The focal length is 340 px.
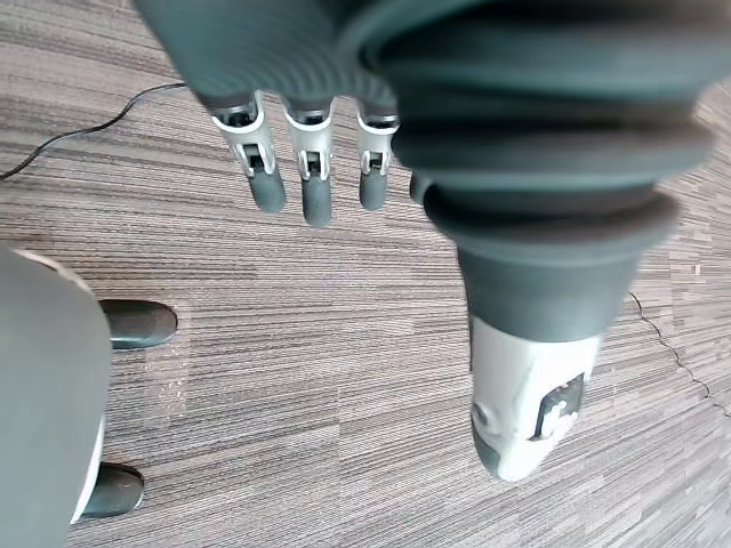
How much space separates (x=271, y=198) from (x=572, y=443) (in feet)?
3.44

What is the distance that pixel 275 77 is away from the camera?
8.2 centimetres

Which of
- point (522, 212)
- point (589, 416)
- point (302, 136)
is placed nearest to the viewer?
point (522, 212)

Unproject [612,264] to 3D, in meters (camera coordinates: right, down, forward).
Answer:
(0.042, -0.003, 0.061)

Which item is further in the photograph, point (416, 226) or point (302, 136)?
point (416, 226)

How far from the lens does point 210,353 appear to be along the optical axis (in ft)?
1.76

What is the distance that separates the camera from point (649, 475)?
1097 millimetres

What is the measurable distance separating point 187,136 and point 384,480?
687 mm

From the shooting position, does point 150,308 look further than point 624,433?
No

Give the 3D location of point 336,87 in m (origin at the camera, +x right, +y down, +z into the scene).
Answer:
(-0.009, -0.047, 0.083)

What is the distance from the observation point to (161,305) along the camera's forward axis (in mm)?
512

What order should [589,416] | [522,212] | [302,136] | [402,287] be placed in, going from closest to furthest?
1. [522,212]
2. [302,136]
3. [402,287]
4. [589,416]

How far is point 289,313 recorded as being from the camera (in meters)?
0.59

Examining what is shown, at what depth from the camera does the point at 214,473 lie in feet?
1.72

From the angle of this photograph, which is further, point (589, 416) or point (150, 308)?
point (589, 416)

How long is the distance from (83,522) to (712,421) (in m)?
2.01

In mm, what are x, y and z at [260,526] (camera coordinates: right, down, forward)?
(-179, 386, 545)

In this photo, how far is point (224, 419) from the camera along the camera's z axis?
53.8cm

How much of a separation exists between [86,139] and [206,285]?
0.841 feet

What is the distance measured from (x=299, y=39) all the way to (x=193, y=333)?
0.55m

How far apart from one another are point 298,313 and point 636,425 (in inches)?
44.95

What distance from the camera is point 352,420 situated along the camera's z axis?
2.058 feet

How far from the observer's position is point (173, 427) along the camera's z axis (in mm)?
515
